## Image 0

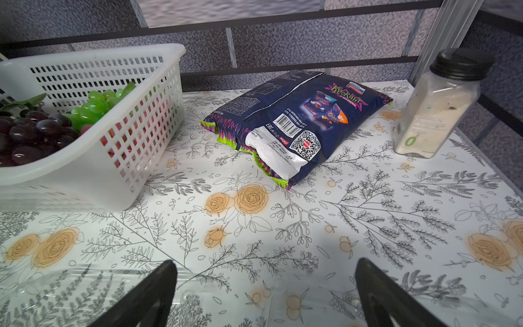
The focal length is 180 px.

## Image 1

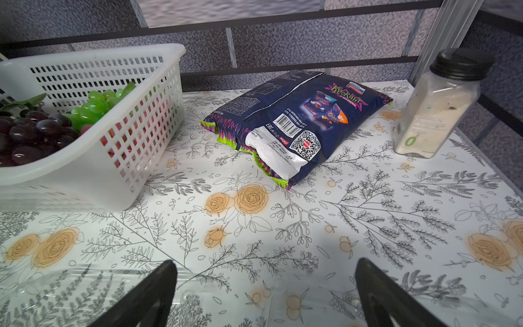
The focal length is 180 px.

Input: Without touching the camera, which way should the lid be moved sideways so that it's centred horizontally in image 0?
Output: Left
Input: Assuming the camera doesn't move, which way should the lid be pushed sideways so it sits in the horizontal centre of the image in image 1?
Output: Left
